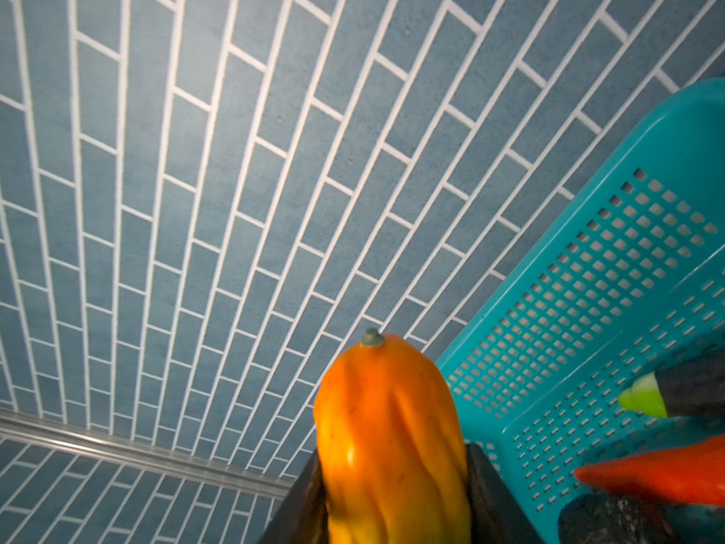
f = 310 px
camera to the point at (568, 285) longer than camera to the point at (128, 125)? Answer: Nope.
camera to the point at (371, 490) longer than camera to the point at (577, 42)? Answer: Nope.
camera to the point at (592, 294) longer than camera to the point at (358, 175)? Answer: Nope.
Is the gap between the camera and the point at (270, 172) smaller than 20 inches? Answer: Yep.
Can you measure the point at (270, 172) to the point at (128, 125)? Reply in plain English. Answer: Best guess: 5.8 inches.
